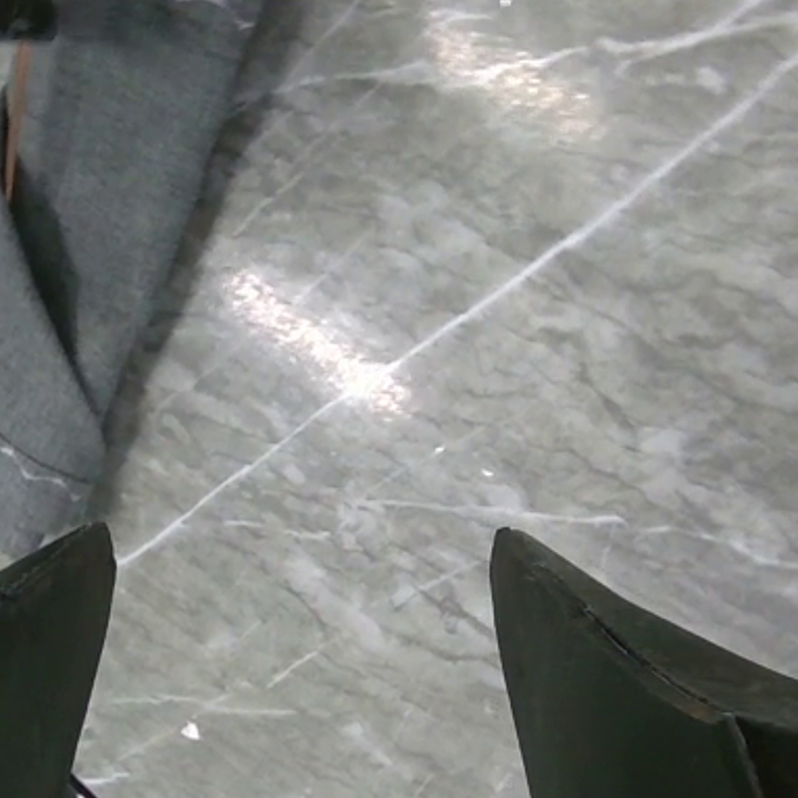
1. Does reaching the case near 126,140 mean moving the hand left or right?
left
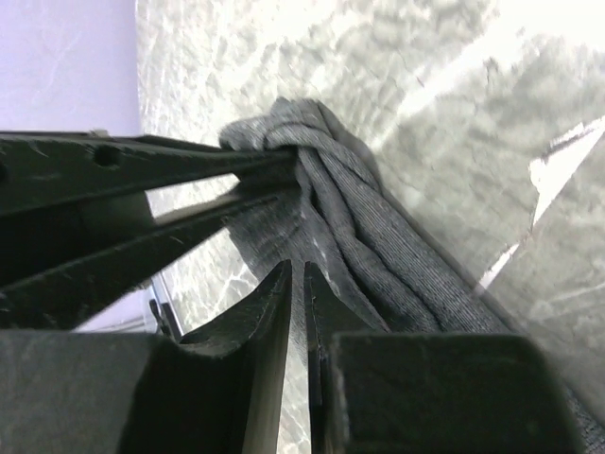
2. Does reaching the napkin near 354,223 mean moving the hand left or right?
right
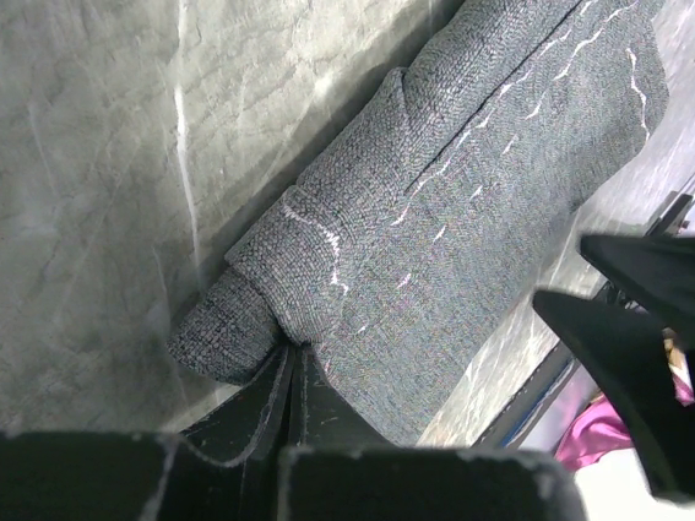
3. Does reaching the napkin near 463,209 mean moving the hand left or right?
right
